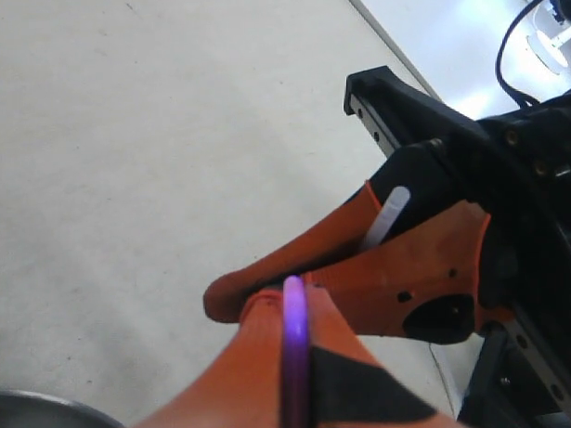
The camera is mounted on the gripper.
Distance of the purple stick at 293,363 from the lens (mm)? 93 mm from the camera.
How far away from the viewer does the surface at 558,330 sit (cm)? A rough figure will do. Estimated at 16 cm.
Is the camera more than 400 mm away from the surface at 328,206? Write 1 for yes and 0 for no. 1
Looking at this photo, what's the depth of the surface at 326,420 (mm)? About 63 mm.
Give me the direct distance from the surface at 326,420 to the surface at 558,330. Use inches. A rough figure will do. I'd say 5 in.
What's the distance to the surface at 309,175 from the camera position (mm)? It's about 495 mm away.
